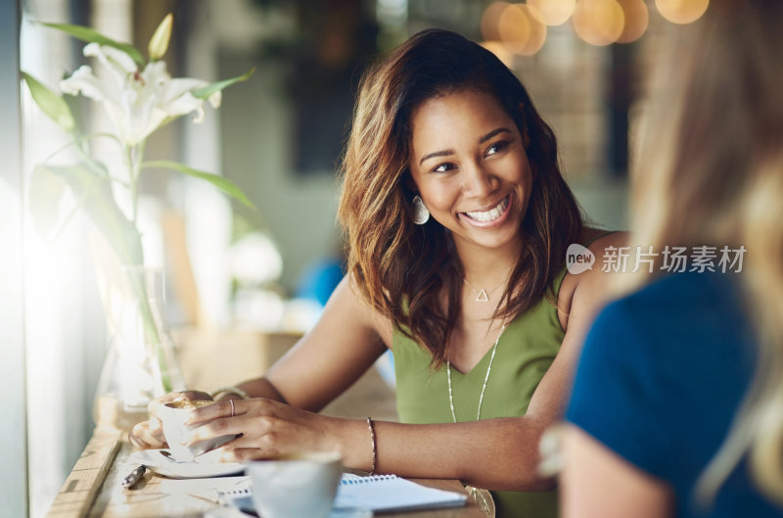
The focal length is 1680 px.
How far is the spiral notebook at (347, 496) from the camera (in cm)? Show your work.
Opposite edges: (226, 501), (465, 494)
True span ≈ 21.7 cm
Apparent span = √((465 − 226)² + (501 − 494)²) = 239 px
Depth = focal length × true span / apparent span = 1680 × 21.7 / 239 = 152.5 cm
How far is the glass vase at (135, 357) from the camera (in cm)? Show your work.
Opposite edges: (141, 266), (128, 428)
True span ≈ 18.0 cm
Apparent span = √((141 − 128)² + (428 − 266)²) = 163 px
Depth = focal length × true span / apparent span = 1680 × 18.0 / 163 = 185.5 cm
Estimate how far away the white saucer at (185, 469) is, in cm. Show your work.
Opposite edges: (126, 461), (245, 468)
True span ≈ 11.5 cm
Apparent span = √((245 − 126)² + (468 − 461)²) = 119 px
Depth = focal length × true span / apparent span = 1680 × 11.5 / 119 = 162.4 cm
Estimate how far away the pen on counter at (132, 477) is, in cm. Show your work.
Opposite edges: (145, 466), (123, 488)
True span ≈ 2.9 cm
Apparent span = √((145 − 123)² + (488 − 466)²) = 31 px
Depth = focal length × true span / apparent span = 1680 × 2.9 / 31 = 157.2 cm
